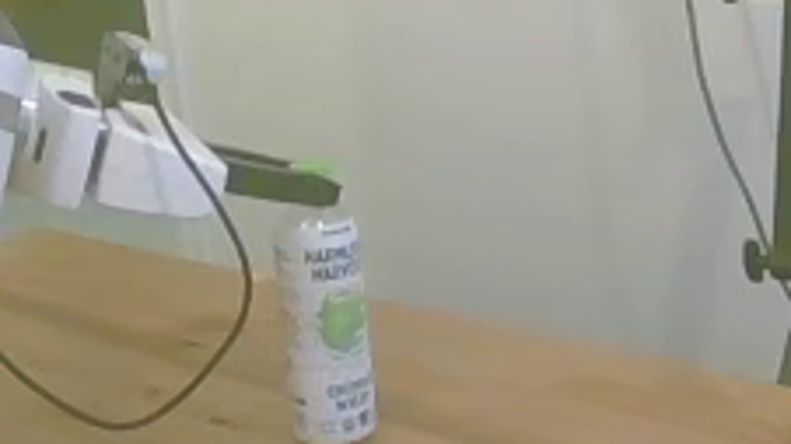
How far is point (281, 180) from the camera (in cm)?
91.6
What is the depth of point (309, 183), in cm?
92.5
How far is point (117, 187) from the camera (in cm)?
82.1
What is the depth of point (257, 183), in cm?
90.9
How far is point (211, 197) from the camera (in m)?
0.829
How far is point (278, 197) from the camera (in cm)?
91.7
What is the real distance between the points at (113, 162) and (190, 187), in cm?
4.8
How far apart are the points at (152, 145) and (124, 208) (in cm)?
4.1
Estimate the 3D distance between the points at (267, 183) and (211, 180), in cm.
9.4
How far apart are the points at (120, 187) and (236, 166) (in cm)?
10.6
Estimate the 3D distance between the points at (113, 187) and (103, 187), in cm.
0.7
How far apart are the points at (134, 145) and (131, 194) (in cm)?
2.9
